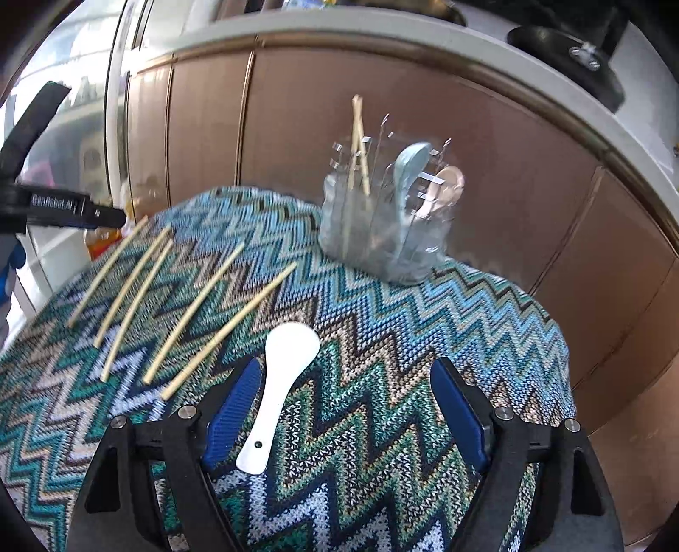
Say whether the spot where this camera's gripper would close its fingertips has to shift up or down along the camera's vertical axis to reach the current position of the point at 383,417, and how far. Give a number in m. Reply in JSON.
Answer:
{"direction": "down", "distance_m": 0.059}

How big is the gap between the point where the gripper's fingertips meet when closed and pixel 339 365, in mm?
79

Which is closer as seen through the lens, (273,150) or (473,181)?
(473,181)

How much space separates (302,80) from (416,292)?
0.35m

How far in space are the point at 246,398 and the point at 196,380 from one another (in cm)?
10.1

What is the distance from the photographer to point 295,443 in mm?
149

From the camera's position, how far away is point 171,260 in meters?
0.25

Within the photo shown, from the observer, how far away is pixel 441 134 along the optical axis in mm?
290

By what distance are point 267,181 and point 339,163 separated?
222mm

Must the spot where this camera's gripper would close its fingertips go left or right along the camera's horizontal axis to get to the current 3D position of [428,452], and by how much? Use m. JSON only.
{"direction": "right", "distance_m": 0.060}

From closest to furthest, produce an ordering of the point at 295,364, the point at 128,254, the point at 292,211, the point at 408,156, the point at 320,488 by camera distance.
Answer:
the point at 320,488, the point at 295,364, the point at 408,156, the point at 128,254, the point at 292,211

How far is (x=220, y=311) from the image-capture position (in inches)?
8.49

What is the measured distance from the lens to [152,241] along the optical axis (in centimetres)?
26.0

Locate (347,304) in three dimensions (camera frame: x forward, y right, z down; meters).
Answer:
(0.259, 0.002, 0.015)

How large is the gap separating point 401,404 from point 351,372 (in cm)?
4.8

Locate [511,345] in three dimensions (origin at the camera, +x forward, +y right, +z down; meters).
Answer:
(0.253, 0.191, 0.064)

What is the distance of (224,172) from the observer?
448 millimetres

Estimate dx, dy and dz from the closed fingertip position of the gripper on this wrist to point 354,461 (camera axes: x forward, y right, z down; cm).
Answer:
(1.8, 0.5, 7.8)

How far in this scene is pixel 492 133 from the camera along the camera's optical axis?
0.26 metres

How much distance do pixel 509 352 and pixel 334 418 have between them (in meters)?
0.20

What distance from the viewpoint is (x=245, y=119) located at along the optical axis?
0.37 meters

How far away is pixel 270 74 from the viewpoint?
30.5cm

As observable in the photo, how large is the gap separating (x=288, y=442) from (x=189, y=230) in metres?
0.29

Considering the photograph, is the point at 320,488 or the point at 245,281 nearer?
the point at 320,488

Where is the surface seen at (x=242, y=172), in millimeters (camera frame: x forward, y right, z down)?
(435, -196, -223)

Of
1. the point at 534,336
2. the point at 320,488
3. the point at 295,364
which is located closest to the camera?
the point at 320,488

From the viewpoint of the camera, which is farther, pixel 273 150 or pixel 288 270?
pixel 273 150
